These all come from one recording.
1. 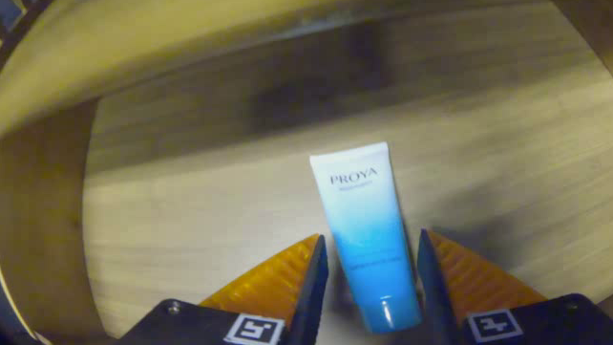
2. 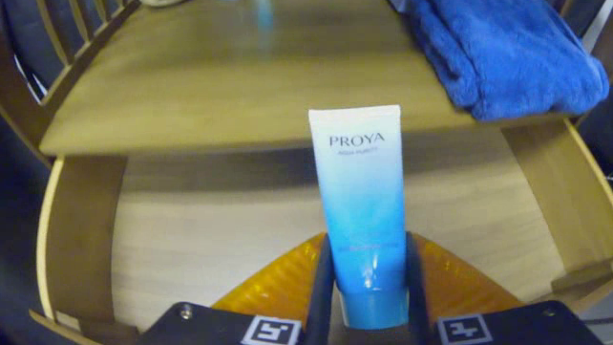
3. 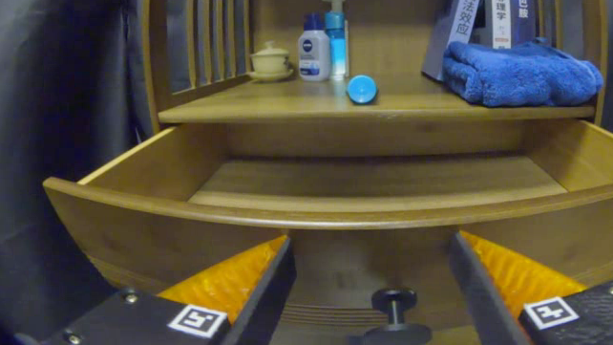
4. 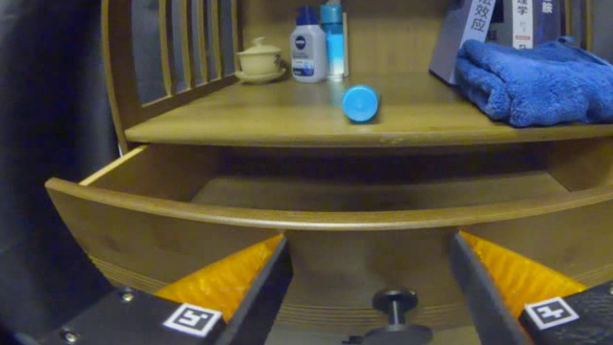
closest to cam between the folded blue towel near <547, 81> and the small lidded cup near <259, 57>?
folded blue towel
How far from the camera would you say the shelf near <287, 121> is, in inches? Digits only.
11.2
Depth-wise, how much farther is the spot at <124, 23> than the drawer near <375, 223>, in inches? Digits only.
4.2
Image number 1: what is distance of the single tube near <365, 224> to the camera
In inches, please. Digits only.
6.8
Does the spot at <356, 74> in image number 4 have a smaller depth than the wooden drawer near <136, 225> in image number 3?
nope
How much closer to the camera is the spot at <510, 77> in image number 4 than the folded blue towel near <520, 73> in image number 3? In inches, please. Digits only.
1.6
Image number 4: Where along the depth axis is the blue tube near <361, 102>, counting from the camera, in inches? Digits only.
9.7
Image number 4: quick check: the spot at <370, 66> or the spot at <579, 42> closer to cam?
spot at <579, 42>
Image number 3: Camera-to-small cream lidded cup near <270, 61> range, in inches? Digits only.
21.1
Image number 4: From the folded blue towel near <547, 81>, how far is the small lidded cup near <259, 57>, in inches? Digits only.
16.3
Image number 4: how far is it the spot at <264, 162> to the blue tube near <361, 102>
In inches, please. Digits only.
10.0
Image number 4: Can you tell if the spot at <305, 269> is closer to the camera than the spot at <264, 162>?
yep
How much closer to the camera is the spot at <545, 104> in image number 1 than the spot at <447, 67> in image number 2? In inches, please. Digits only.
2.1
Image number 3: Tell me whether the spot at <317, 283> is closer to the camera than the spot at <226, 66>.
yep
